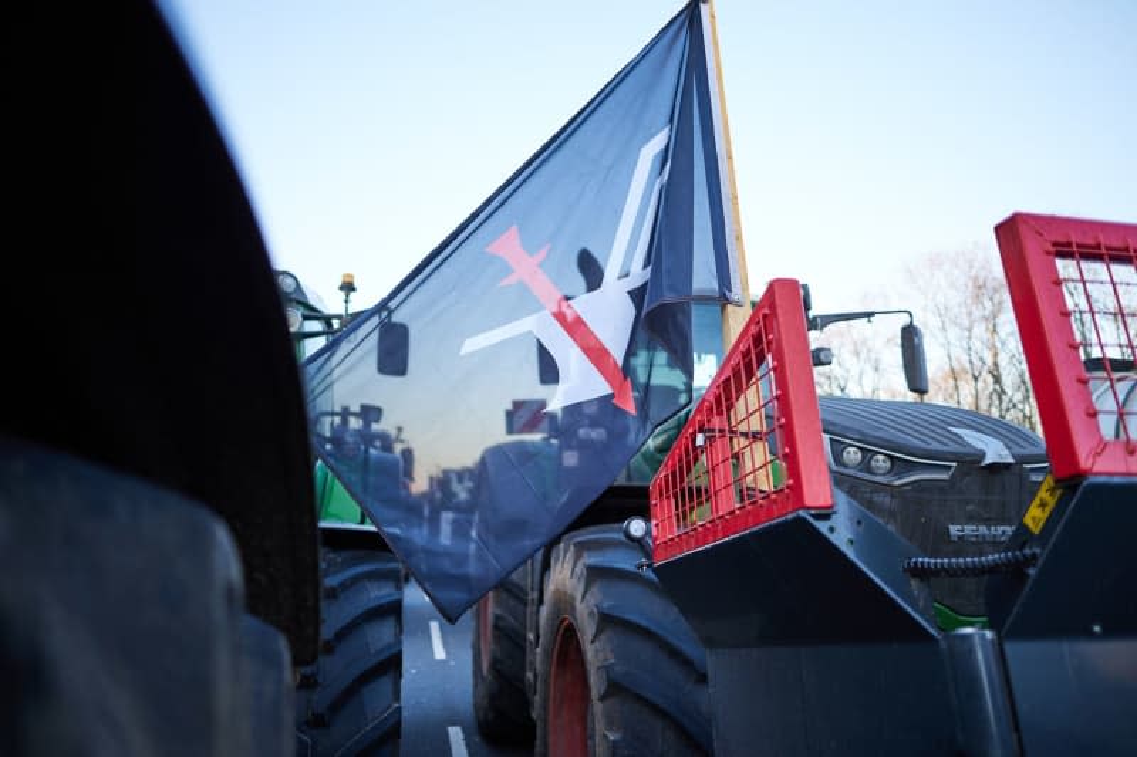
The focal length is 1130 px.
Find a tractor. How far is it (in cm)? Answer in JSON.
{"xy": [627, 619], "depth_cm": 430.3}
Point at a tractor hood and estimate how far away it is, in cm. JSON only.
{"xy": [930, 431], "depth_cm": 469.0}
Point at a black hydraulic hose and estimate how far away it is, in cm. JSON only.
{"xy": [971, 564], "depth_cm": 302.3}
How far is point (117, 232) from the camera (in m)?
1.998
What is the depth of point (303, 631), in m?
2.333
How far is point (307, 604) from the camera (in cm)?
232.4
